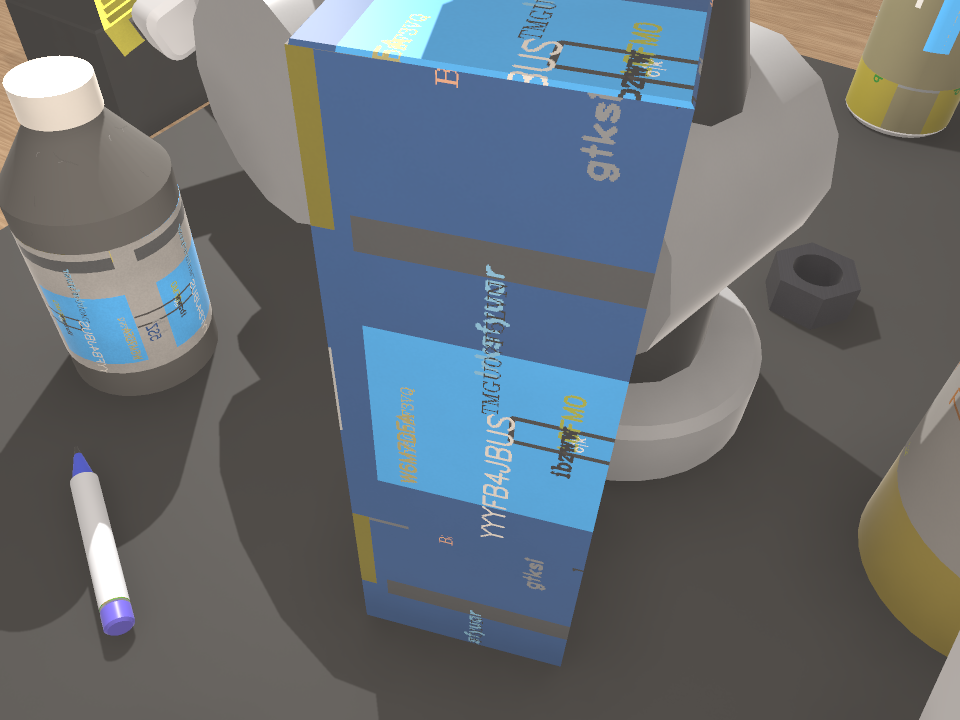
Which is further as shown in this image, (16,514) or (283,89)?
(16,514)

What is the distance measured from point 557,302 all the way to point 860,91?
1.523 ft

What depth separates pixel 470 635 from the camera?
0.960 feet

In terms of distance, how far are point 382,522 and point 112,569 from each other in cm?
11.7

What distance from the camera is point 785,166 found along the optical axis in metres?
0.284

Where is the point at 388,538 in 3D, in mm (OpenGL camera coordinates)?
(-28, -56, -260)

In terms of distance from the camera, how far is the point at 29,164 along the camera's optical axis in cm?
30.0

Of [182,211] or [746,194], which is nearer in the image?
[746,194]

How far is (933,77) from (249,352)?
434 mm

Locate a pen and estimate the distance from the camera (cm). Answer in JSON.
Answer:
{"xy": [100, 549], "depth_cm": 30.7}

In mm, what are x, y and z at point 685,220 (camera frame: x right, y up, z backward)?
(63, 43, -255)

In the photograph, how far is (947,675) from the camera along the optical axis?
23.4cm

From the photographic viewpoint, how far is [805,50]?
2.002m

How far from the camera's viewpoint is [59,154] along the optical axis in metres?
0.298

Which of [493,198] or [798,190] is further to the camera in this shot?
[798,190]

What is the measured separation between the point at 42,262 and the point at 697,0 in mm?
263

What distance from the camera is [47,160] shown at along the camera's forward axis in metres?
0.298

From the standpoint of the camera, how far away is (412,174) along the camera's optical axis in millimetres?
159
